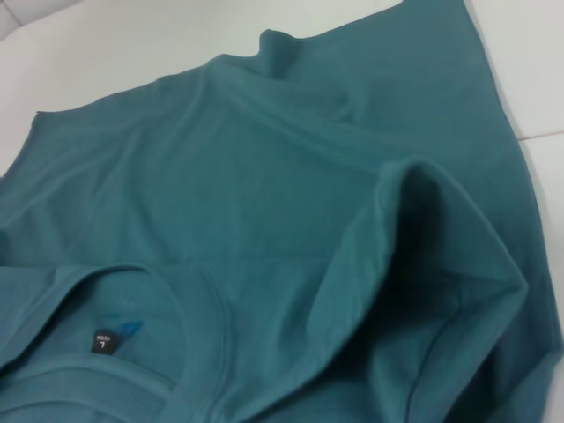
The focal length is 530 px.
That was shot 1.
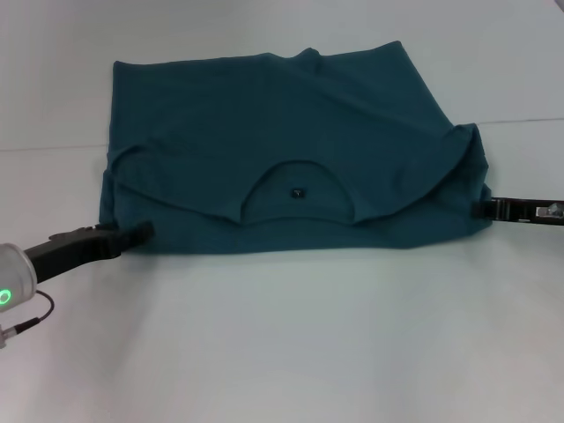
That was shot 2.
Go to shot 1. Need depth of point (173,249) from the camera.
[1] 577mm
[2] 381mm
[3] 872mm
2

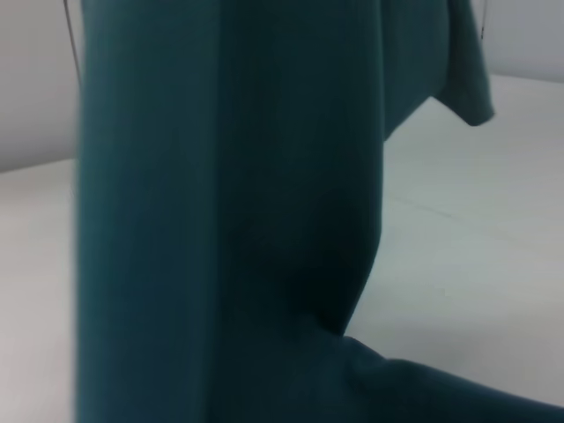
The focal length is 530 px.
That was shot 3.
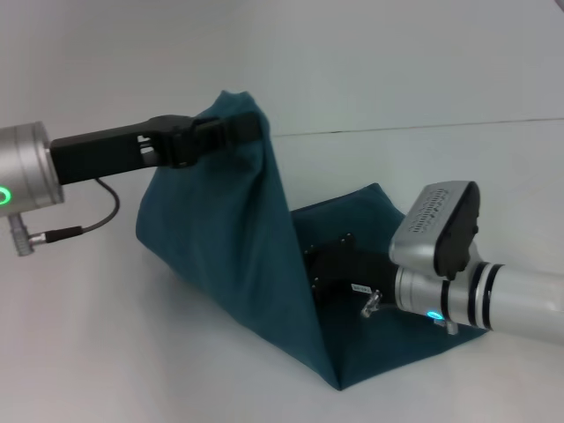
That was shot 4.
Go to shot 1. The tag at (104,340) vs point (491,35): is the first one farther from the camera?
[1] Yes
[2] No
2

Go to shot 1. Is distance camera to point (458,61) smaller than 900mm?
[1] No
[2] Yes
2

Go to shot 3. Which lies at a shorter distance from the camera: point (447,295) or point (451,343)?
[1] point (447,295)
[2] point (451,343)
2

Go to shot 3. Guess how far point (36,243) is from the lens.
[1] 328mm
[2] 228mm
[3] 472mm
3

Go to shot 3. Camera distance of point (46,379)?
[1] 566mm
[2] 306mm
2

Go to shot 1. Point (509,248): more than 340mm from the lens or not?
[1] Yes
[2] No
2

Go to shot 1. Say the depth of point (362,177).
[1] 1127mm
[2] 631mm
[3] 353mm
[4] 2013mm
3

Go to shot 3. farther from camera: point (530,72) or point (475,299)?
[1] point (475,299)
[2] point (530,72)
2

